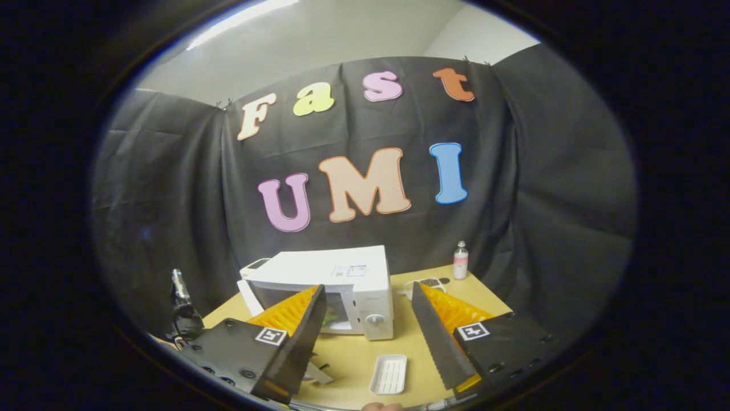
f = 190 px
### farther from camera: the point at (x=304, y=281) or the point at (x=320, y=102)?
The point at (x=320, y=102).

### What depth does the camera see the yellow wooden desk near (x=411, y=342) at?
Roughly 383 mm.

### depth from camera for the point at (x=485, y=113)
Roughly 686 mm.

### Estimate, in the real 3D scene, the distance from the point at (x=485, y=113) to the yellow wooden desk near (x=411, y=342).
Roughly 1151 mm.

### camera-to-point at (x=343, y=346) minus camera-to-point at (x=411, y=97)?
Roughly -330 mm.

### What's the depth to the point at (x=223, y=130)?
Roughly 761 mm.

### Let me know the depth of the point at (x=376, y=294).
Roughly 360 mm.

